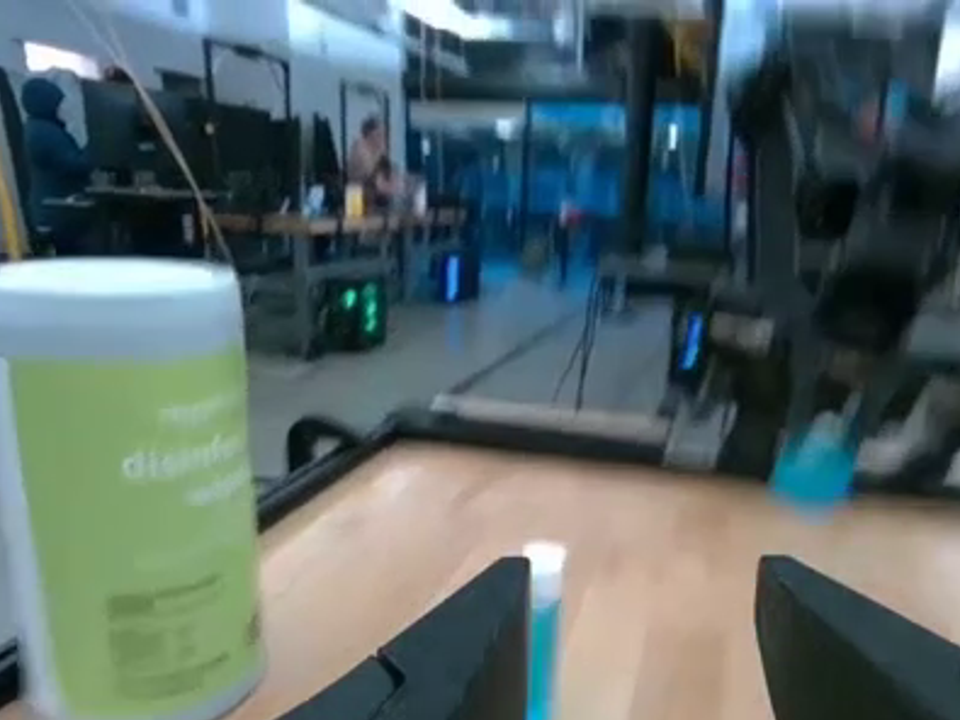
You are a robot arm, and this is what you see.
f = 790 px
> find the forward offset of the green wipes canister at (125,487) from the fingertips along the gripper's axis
21.2 centimeters.
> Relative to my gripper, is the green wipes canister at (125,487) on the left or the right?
Left.
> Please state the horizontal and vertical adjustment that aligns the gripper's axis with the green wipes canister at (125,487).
Left: 20.1 centimeters and down: 7.6 centimeters.
